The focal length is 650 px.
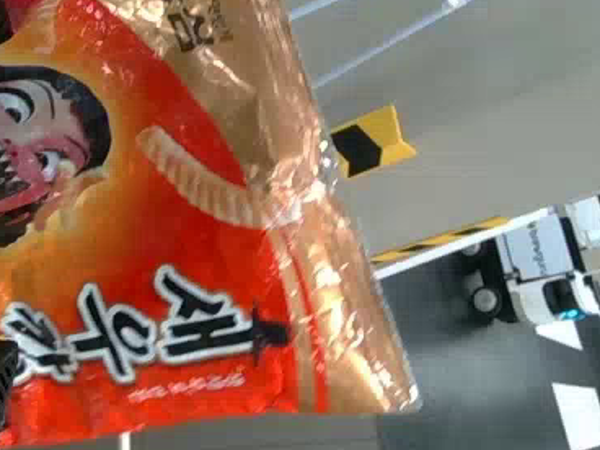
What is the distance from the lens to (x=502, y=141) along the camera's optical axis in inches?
55.37

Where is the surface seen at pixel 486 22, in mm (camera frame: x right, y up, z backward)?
(377, 413, -1309)

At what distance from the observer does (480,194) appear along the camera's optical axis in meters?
1.716

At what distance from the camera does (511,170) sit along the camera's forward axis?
5.182ft

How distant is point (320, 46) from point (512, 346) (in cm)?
350.0

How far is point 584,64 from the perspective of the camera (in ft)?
3.913

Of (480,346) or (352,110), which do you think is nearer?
(352,110)

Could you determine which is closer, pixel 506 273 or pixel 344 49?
pixel 344 49

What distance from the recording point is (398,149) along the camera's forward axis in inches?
54.85

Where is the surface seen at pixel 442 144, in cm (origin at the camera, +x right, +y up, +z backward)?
(30.1, 17.3, -138.3)

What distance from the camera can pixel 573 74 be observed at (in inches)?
47.25

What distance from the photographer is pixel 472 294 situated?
161.92 inches

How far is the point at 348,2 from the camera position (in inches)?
59.58

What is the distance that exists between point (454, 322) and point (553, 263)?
2.341 ft

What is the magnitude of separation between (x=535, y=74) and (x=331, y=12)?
525mm

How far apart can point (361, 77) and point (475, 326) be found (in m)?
2.906
